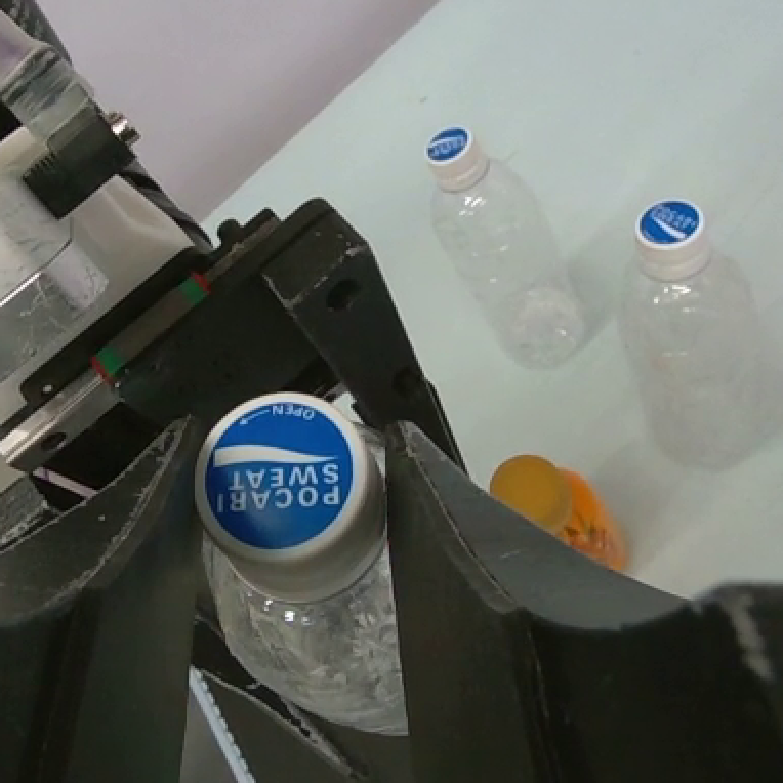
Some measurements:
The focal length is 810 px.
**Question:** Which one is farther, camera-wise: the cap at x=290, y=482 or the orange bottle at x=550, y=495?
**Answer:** The orange bottle is the farther one.

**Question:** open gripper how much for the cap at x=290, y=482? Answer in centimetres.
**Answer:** Somewhere near 2.8 cm.

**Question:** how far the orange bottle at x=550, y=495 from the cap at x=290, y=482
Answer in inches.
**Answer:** Looks like 12.7 in.

